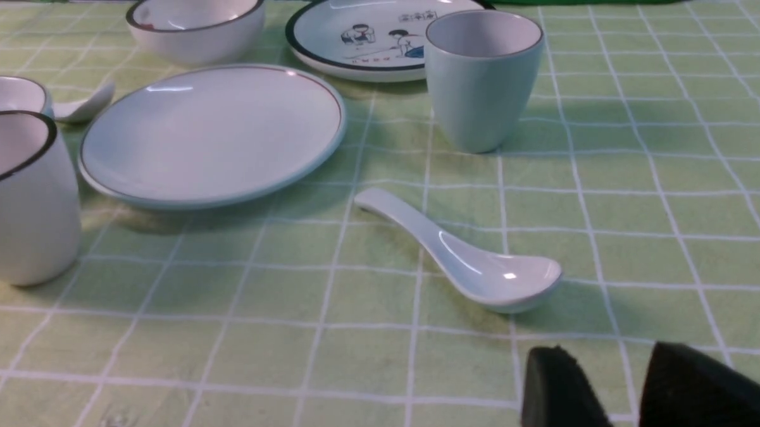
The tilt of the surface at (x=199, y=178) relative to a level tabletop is 2 deg.
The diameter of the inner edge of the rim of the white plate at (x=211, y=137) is 166 millimeters.
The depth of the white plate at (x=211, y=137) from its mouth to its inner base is 13 millimeters.
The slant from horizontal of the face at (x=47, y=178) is 83 deg.
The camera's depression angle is 40 deg.
